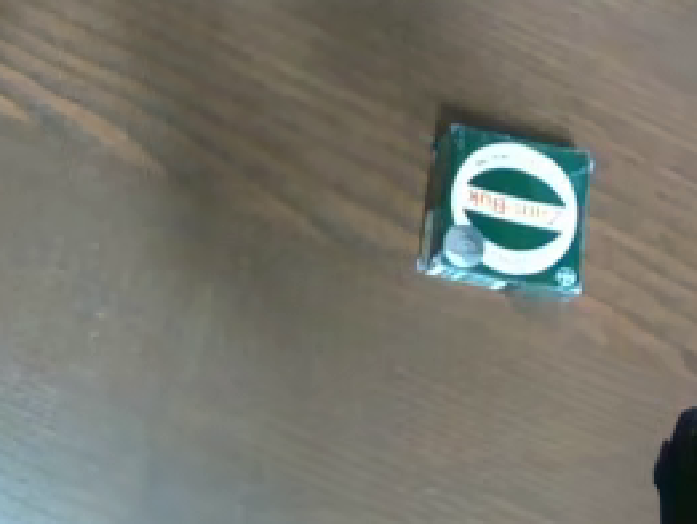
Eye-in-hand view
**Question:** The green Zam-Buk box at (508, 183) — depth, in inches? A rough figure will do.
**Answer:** Approx. 14 in.

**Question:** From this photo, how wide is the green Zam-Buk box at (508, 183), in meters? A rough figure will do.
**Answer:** Approx. 0.07 m.

